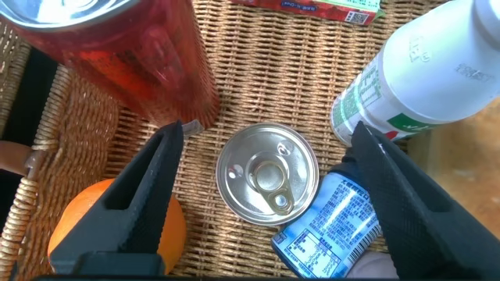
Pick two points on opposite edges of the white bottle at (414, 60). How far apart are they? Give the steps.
Actual size ≈ 4.8 cm
Endpoints: (404, 25), (435, 125)
Size in the image = √((435 - 404)² + (125 - 25)²) = 105 px
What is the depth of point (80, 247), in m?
0.07
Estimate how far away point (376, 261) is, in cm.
14.9
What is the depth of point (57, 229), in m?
0.13
